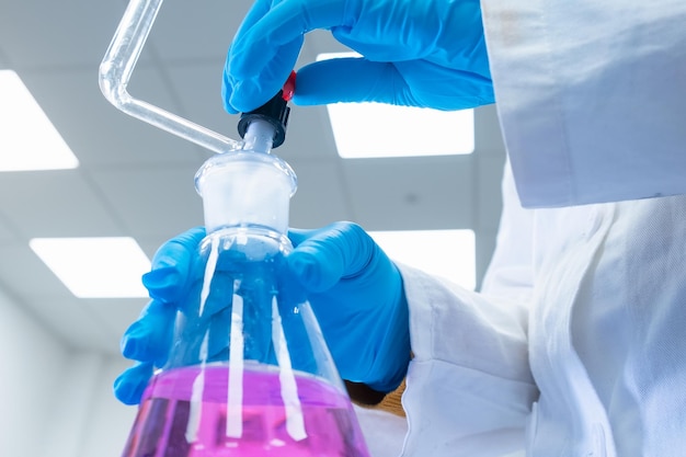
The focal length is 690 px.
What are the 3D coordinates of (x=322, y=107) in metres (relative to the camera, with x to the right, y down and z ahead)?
(-0.06, -0.37, 2.13)

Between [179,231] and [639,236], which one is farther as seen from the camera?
[179,231]

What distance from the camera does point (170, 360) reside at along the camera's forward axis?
0.38 m

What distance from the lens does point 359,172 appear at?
2443 mm

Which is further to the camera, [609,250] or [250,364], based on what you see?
[609,250]

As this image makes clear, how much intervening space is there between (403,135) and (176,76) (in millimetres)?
737

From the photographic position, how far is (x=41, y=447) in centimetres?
384

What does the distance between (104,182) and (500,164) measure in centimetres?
145

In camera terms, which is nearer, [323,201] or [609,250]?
[609,250]

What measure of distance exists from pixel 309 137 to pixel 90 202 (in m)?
1.00

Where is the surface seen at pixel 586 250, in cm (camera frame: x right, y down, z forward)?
(21, 2, 58)

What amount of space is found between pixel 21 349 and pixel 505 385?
11.6ft

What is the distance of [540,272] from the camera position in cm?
71

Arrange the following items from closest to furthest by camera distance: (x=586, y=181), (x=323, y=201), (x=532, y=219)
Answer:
(x=586, y=181), (x=532, y=219), (x=323, y=201)

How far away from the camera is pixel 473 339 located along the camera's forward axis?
634 millimetres

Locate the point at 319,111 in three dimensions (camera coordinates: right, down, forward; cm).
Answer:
(-7, -36, 215)

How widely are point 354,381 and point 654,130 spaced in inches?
14.2

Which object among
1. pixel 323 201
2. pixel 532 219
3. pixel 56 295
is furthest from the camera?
pixel 56 295

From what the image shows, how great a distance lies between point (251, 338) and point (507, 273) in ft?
1.92

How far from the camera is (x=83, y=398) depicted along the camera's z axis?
400 cm

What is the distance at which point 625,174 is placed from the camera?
420mm

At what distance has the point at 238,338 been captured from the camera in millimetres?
366

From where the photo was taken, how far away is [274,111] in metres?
0.52
